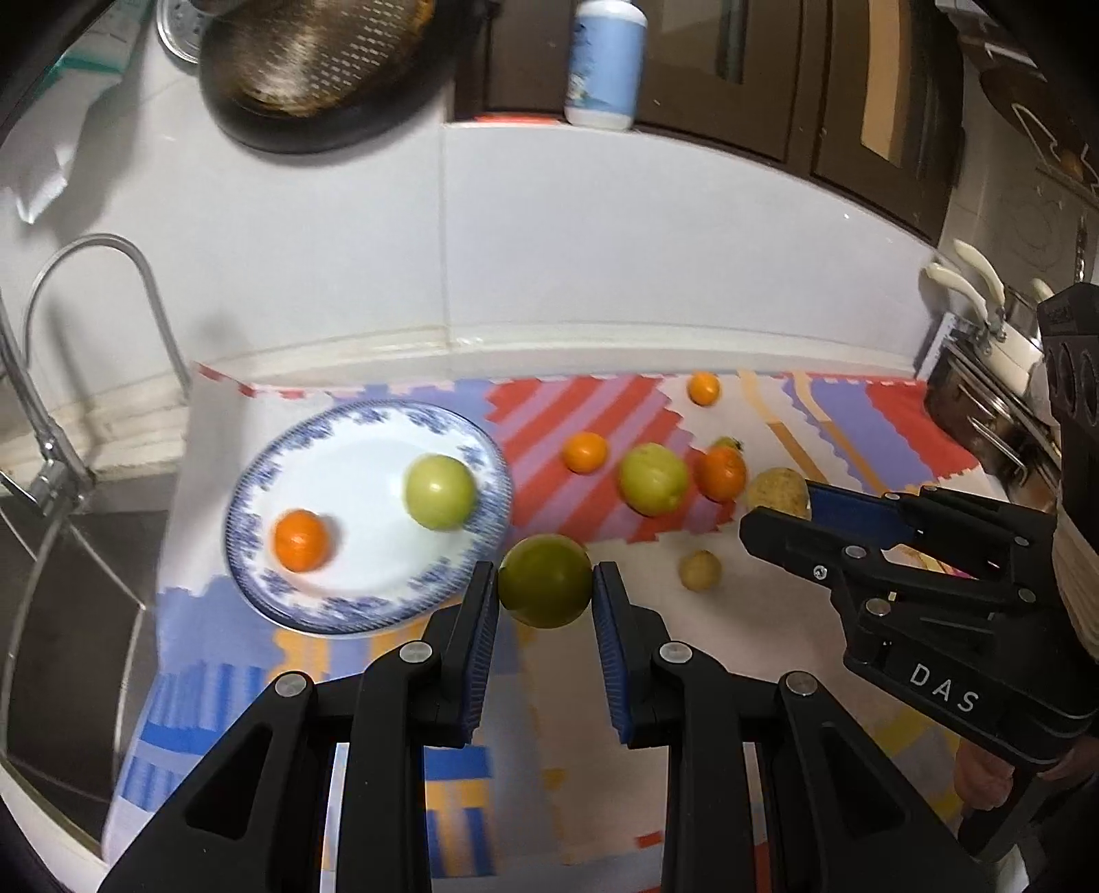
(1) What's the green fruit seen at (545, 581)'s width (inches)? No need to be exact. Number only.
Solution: 1
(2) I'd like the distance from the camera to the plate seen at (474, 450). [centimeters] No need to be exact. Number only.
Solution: 32
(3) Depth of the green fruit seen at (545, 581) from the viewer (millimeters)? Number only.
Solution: 108
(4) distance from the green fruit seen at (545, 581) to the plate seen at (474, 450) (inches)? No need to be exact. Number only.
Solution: 9
